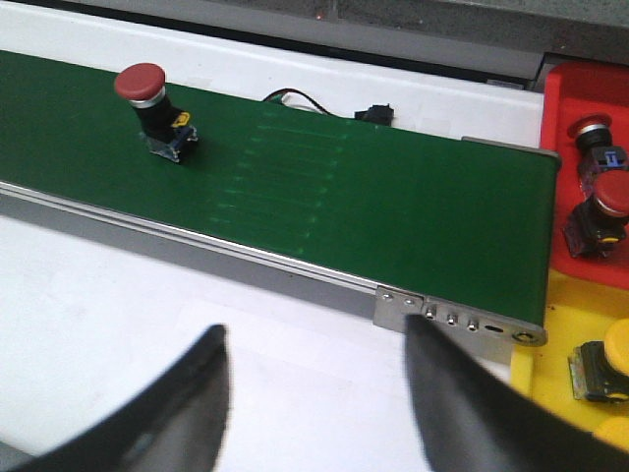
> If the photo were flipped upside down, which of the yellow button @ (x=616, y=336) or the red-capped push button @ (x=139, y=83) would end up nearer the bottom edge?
the red-capped push button
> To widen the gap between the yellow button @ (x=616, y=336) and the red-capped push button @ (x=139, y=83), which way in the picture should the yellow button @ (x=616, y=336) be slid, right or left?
right
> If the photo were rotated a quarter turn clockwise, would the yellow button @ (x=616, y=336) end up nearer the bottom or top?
bottom
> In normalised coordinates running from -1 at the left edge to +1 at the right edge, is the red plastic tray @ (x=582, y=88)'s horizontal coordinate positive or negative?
positive
